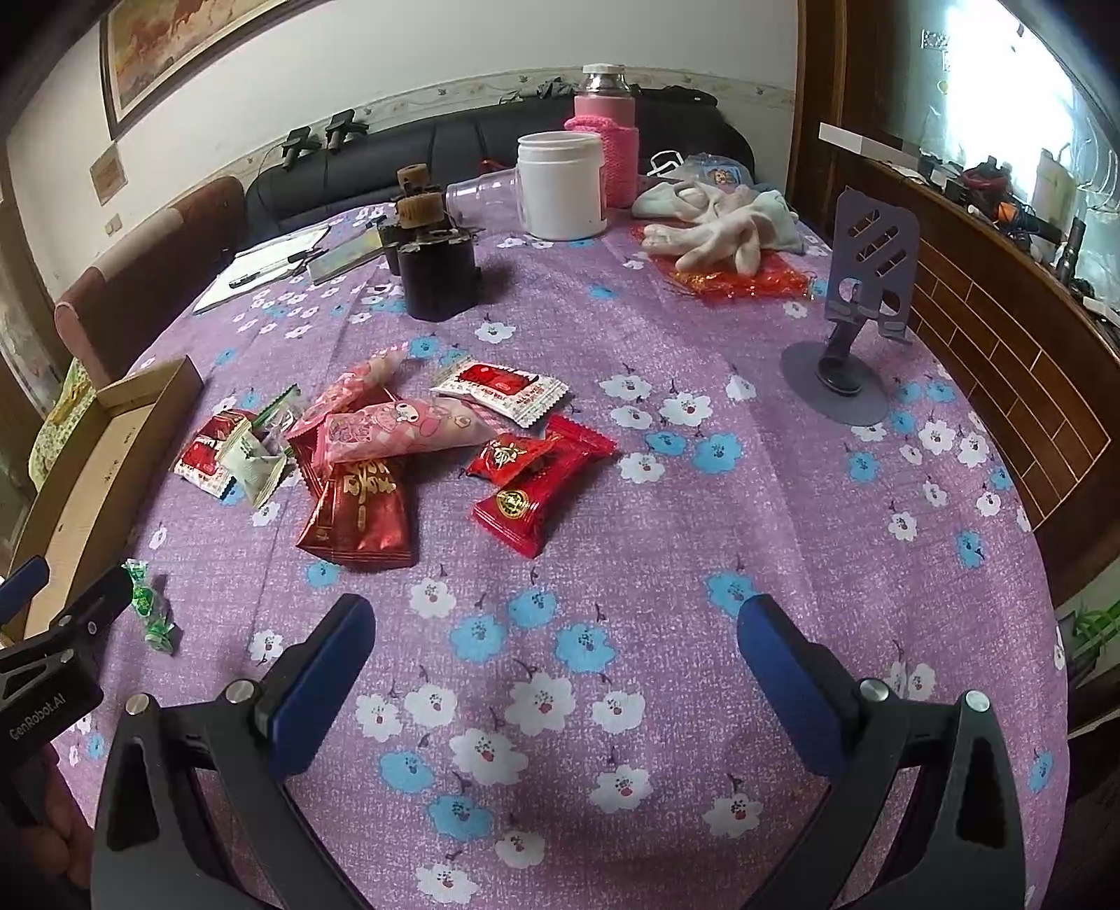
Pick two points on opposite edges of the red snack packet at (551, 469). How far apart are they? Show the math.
Real size ≈ 6.7 cm
Edges: (500, 539), (583, 426)
Size in the image = sqrt((583 - 500)^2 + (539 - 426)^2) = 140 px
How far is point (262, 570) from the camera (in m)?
0.18
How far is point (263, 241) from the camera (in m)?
1.17
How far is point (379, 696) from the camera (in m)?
0.14
